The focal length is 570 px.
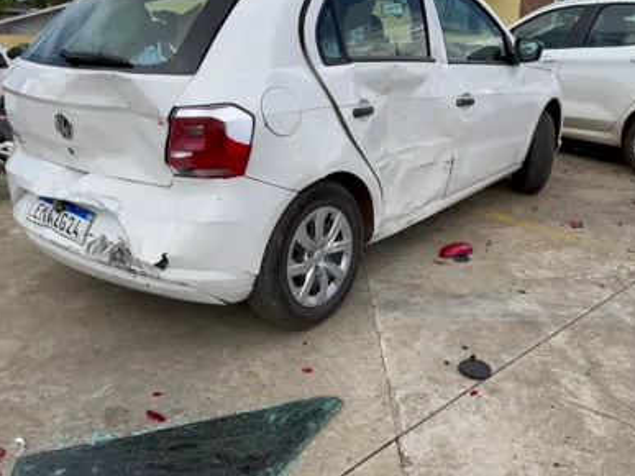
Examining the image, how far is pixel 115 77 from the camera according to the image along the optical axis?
2.29m

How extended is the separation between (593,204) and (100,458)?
4399 mm

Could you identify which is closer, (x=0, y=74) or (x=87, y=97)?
(x=87, y=97)

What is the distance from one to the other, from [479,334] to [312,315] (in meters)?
0.85

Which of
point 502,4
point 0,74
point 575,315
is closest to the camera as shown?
point 575,315

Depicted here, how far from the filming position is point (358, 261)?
304 cm

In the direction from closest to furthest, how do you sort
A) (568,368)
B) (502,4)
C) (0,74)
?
1. (568,368)
2. (0,74)
3. (502,4)

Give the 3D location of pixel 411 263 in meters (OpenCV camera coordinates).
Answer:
(0.61, 0.17, 3.69)

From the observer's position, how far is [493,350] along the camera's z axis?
8.93ft

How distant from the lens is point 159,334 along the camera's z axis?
2.90 meters

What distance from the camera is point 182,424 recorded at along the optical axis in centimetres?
227

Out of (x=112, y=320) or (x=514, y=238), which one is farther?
(x=514, y=238)

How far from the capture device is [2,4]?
55.8 m

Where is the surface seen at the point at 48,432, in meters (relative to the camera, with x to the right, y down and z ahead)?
(-1.05, 0.76, 2.23)

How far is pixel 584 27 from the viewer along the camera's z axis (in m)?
5.86

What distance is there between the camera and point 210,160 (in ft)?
7.30

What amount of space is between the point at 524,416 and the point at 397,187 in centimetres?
138

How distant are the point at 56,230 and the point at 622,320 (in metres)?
2.88

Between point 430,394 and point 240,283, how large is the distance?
0.94 m

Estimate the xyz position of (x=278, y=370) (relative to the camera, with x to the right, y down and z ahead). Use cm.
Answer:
(-18, 60, 260)

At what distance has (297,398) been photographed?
2.41m

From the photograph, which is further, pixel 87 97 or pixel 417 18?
pixel 417 18

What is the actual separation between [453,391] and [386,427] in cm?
38
